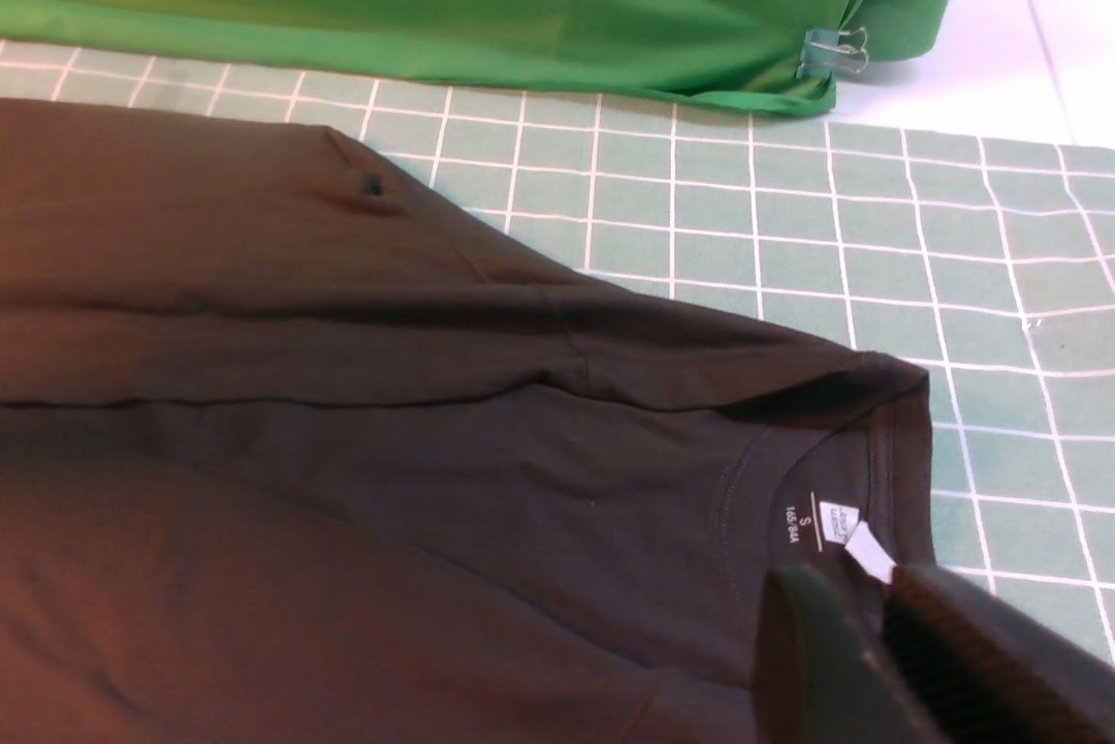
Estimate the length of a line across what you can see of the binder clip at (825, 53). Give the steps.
Real size ≈ 4.5 cm
Edges: (800, 55), (868, 52)
Size in the image = √((868 − 800)² + (55 − 52)²) = 68 px
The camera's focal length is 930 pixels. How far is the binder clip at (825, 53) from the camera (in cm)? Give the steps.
Distance = focal length × real size ÷ size in the image = 930 × 4.5 ÷ 68 = 61.5 cm
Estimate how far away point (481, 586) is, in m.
0.413
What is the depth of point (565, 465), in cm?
45.0
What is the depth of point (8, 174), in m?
0.544
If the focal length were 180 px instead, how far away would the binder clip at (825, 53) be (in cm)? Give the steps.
Distance = focal length × real size ÷ size in the image = 180 × 4.5 ÷ 68 = 11.9 cm
